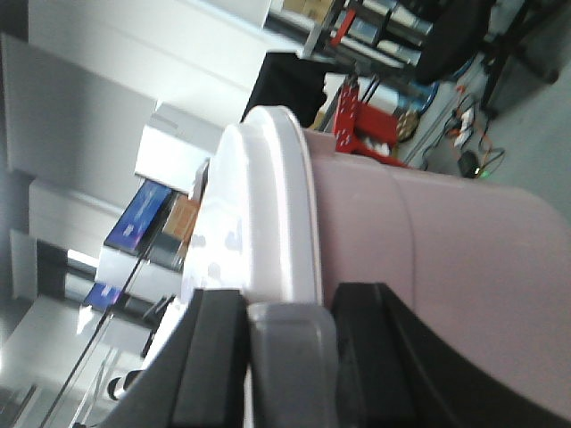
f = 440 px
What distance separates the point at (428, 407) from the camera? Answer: It's about 7.1 centimeters away.
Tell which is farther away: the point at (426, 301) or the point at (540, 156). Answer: The point at (540, 156) is more distant.
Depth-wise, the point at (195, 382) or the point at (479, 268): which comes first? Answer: The point at (195, 382) is closer.
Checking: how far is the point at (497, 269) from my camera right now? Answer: 16.3 centimeters, roughly.
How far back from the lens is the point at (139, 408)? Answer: Around 7.3 centimeters.
